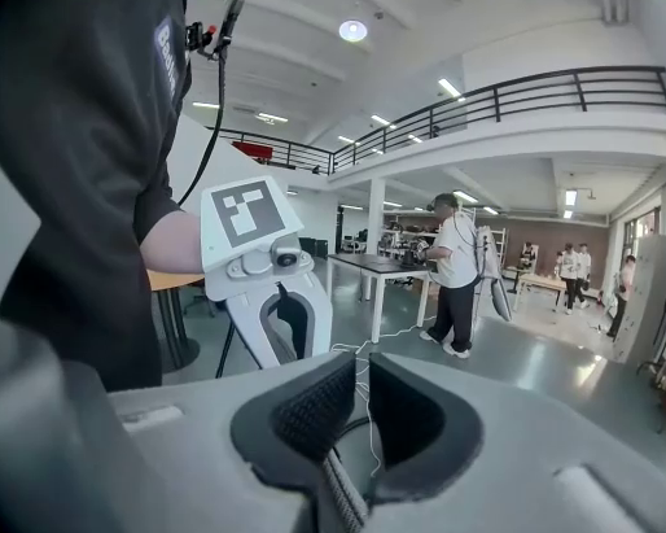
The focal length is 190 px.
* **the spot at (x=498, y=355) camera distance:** 1.51m
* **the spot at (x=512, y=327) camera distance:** 2.07m
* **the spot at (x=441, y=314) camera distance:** 1.85m
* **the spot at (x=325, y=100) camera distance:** 5.84m
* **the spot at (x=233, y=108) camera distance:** 6.27m
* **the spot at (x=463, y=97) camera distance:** 2.11m
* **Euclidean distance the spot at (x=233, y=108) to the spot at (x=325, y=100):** 3.82m
